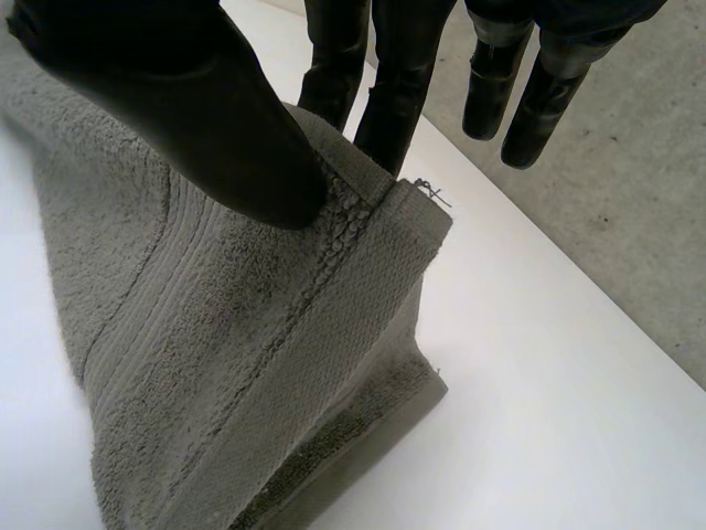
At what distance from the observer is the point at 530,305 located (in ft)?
1.713

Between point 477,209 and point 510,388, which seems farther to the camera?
point 477,209

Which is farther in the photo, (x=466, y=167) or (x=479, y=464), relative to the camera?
(x=466, y=167)

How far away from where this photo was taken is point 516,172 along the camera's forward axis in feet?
2.417

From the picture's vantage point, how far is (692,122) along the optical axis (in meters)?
0.559

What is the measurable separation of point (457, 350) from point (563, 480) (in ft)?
0.444

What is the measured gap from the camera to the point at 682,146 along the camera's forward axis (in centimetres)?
56.9

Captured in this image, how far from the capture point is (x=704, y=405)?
1.776 ft

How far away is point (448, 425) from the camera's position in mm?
349

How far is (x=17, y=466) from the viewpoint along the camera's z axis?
202mm

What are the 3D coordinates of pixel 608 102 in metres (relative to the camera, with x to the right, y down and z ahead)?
(0.377, -0.232, 0.627)

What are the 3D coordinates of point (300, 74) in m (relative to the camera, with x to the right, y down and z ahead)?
(-0.077, -0.297, 0.690)

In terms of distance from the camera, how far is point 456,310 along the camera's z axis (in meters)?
0.455

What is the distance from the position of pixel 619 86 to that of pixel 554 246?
9.66 inches

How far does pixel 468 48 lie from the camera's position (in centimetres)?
78.0

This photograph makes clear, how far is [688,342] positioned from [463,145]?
1.528ft

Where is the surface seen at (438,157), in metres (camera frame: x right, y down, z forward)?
(0.149, -0.174, 0.726)

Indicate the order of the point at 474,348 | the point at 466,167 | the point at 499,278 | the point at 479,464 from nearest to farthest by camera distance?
the point at 479,464 → the point at 474,348 → the point at 499,278 → the point at 466,167

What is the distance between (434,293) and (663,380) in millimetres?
337

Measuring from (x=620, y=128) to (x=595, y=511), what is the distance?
0.514m

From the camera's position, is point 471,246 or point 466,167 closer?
point 471,246

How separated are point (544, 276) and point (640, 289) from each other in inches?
5.97

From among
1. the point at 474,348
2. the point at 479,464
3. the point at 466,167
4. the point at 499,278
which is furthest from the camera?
the point at 466,167
